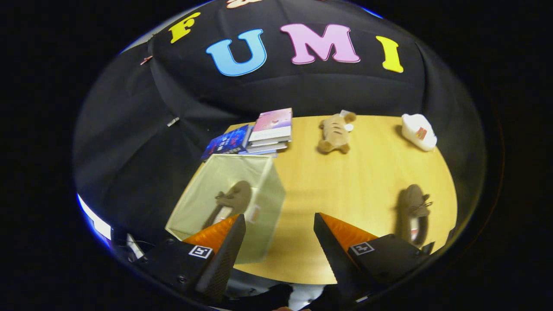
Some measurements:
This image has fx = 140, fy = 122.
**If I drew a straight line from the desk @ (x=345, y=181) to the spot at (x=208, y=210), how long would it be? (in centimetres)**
My estimate is 43.0cm.

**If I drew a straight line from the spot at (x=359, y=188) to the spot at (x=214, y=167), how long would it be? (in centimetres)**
My estimate is 43.8cm.

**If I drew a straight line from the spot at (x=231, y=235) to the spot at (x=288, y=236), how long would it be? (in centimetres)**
My estimate is 27.7cm.

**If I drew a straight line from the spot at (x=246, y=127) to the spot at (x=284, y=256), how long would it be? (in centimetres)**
My estimate is 62.9cm.

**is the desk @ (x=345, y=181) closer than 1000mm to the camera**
Yep.

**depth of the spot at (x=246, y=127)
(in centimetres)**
It's roughly 66.3cm from the lens.

